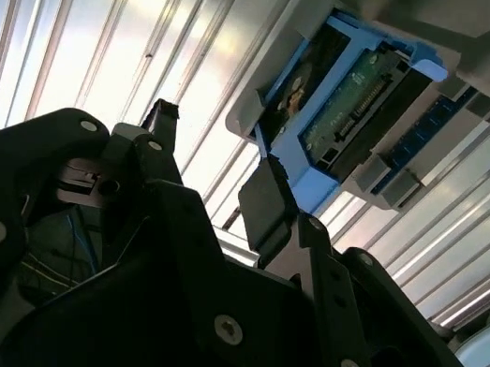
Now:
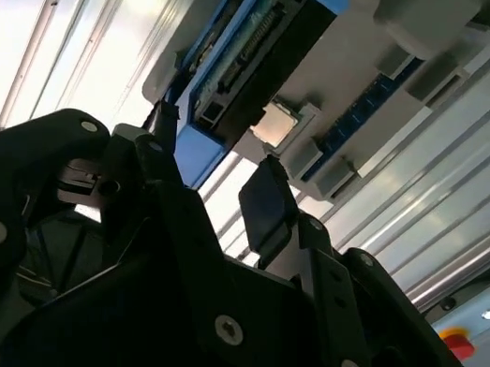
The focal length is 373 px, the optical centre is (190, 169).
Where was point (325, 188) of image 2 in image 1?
[392, 199]
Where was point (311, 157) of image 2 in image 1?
[380, 173]
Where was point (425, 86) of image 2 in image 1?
[484, 106]
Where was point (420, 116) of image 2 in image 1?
[479, 128]
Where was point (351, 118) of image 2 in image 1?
[416, 136]
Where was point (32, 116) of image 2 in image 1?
hidden
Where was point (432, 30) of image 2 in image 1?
out of view
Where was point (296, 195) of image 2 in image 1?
[362, 206]
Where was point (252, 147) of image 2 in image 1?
hidden
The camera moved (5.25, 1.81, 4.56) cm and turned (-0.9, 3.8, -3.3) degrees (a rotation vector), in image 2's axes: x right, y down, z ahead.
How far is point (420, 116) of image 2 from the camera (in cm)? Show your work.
Same point in image 1: (479, 128)
Lens distortion: too large to triangulate
Estimated depth ≈ 32.4 cm
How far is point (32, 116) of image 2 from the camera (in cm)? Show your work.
Same point in image 1: hidden, so can't triangulate
Estimated depth ≈ 33.3 cm
